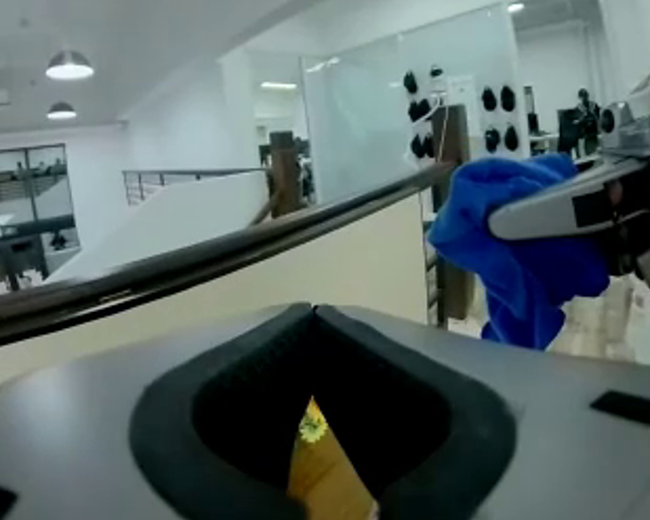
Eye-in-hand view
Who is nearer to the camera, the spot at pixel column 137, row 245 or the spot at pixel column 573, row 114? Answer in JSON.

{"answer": "spot at pixel column 137, row 245"}

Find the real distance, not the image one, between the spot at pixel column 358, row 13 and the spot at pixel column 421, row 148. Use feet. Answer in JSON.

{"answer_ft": 6.0}

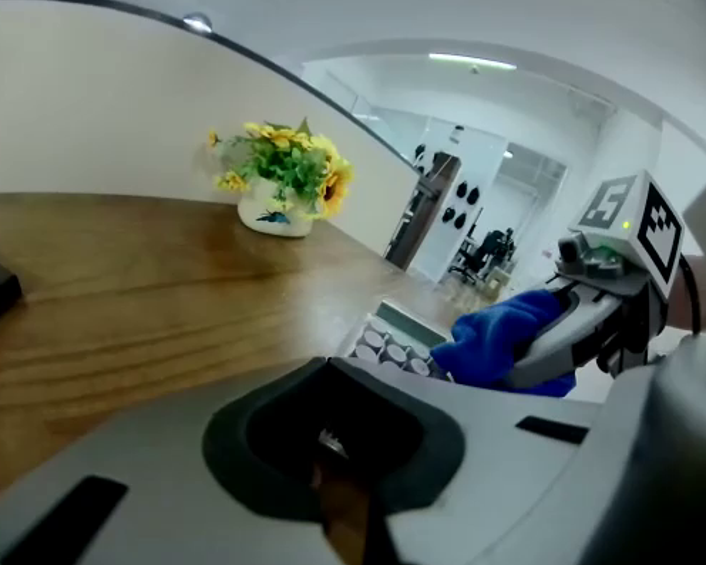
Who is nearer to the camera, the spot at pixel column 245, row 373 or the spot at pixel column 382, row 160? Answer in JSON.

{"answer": "spot at pixel column 245, row 373"}

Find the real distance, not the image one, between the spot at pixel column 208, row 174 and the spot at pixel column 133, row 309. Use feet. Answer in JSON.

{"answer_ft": 0.9}

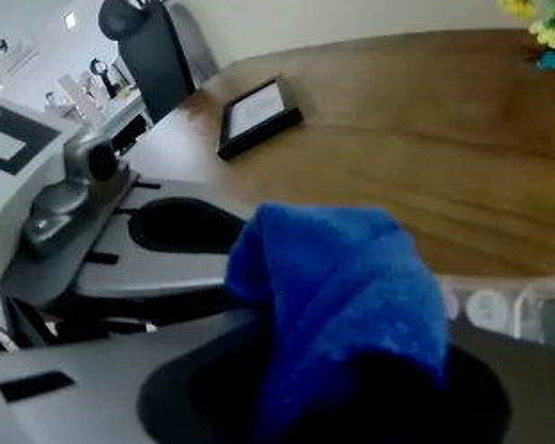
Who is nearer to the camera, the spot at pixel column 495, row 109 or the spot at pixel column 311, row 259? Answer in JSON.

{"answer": "spot at pixel column 311, row 259"}

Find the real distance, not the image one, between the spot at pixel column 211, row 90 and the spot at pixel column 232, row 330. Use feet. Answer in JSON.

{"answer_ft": 2.1}

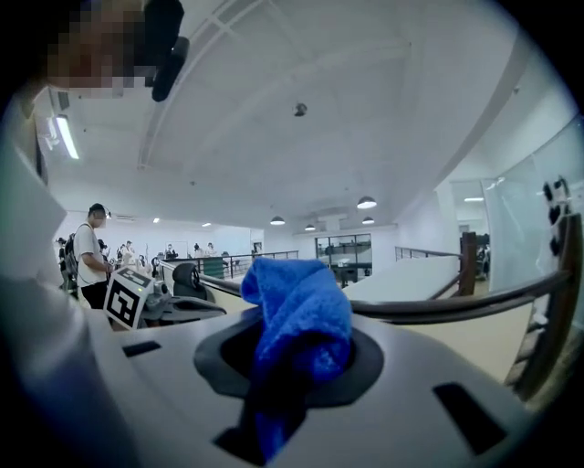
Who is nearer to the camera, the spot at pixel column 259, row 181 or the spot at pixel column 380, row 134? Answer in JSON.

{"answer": "spot at pixel column 380, row 134"}

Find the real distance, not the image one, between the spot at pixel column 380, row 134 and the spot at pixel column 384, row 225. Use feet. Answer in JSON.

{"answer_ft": 14.5}

